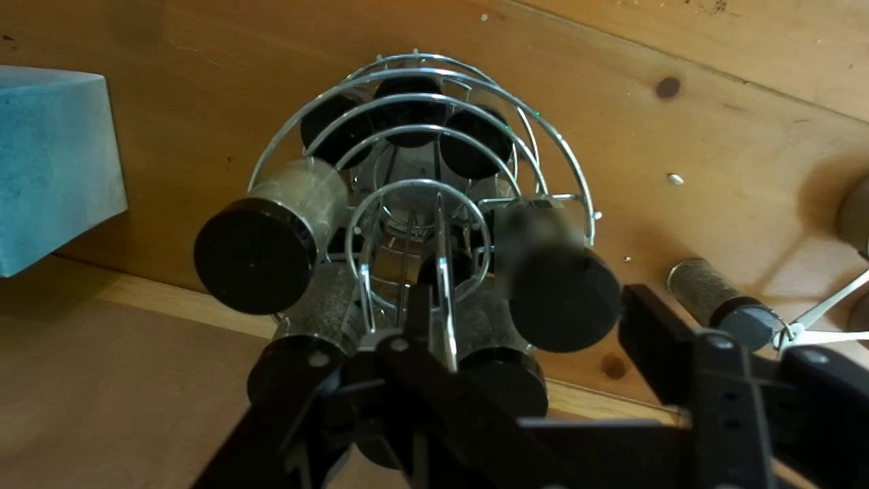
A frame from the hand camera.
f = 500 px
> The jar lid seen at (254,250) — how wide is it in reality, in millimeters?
42 mm
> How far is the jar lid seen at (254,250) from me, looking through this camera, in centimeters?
18.2 cm
